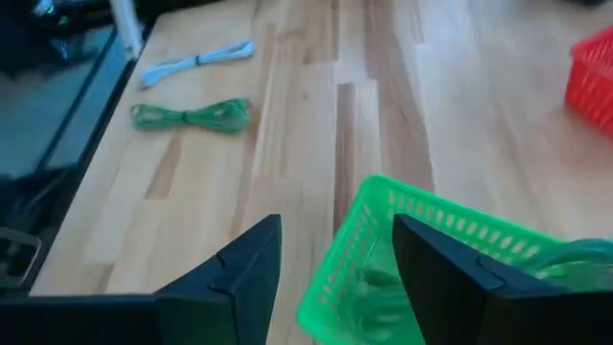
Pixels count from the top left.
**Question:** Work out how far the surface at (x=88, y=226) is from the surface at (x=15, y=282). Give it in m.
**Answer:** 0.076 metres

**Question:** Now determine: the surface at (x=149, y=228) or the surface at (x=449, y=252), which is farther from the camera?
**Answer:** the surface at (x=149, y=228)

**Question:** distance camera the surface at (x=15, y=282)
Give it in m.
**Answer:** 0.303 metres

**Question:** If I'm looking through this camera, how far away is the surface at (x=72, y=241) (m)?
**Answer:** 0.330 metres

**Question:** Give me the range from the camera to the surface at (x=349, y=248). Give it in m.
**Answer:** 0.218 metres

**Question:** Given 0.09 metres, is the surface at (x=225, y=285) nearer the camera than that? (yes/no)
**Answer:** yes

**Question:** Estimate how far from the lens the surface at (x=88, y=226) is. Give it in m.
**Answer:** 0.335 metres

